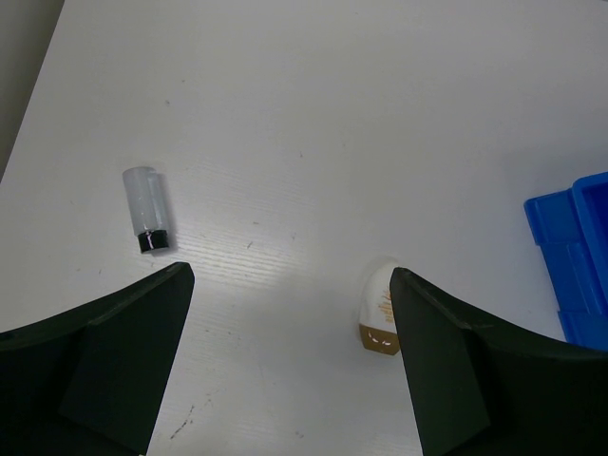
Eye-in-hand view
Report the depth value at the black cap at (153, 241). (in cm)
39.0 cm
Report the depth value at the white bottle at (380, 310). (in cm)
39.5 cm
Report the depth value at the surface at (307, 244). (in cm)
42.5 cm
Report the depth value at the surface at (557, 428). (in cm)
5.7 cm
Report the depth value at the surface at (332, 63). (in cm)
45.7 cm
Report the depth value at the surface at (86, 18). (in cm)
44.5 cm
